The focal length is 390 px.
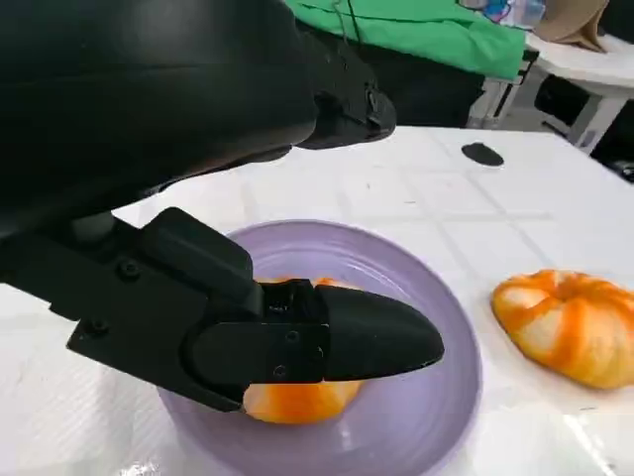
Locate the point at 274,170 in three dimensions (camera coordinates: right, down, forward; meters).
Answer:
(-0.051, -0.076, 0.425)

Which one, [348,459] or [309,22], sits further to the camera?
[309,22]

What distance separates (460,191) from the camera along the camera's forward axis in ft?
1.486

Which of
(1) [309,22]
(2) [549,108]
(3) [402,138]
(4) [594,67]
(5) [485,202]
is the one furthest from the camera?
(2) [549,108]

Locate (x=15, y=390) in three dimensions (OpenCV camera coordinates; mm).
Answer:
(-166, 82, 209)

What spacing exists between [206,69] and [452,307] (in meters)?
0.250

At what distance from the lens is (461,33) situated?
68.1cm

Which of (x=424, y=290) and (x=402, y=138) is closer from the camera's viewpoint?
(x=424, y=290)

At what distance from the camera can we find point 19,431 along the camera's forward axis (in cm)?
19.4

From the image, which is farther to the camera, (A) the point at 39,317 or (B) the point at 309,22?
(B) the point at 309,22

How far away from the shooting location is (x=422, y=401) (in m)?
0.239

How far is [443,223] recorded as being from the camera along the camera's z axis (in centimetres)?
39.7

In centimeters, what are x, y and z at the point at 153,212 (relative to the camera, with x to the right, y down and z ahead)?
(-14.7, -2.3, 33.9)

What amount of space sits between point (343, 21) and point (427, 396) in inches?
23.59

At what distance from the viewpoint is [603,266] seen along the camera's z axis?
0.383 metres

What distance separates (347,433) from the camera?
0.217 meters

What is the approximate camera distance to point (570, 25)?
3.019 ft

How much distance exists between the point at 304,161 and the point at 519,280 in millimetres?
259

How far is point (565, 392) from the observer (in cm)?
26.3

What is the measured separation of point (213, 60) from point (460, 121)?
0.797 m

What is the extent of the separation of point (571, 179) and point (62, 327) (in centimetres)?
58.8

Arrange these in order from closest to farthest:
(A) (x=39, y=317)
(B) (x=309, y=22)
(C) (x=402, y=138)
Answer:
(A) (x=39, y=317), (C) (x=402, y=138), (B) (x=309, y=22)

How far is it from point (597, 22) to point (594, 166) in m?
0.569
